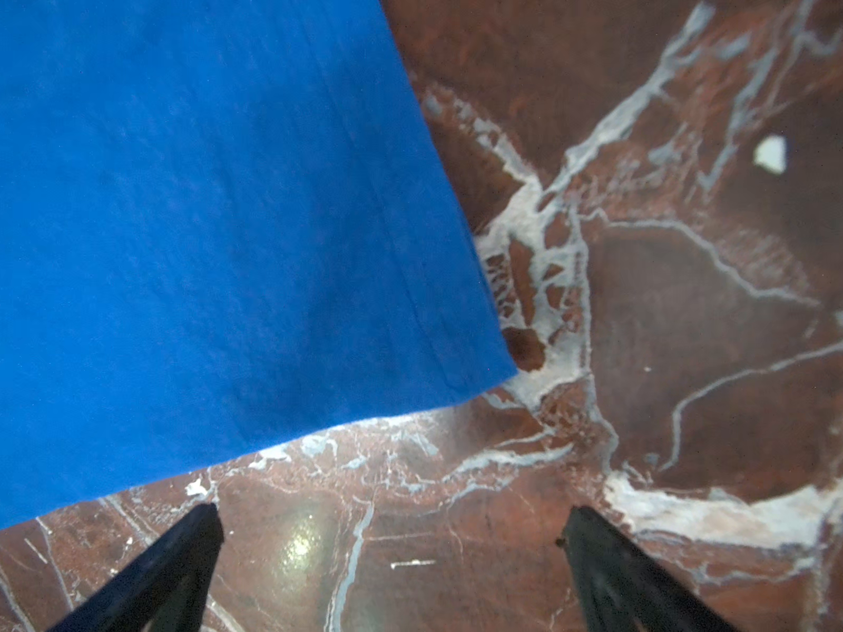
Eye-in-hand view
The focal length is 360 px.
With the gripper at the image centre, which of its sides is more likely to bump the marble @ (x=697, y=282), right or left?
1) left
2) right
2
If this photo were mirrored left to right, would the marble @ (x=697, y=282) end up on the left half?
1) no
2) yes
2
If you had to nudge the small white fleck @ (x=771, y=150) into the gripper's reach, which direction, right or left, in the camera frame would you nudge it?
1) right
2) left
2
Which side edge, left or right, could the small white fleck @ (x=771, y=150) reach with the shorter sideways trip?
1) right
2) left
1
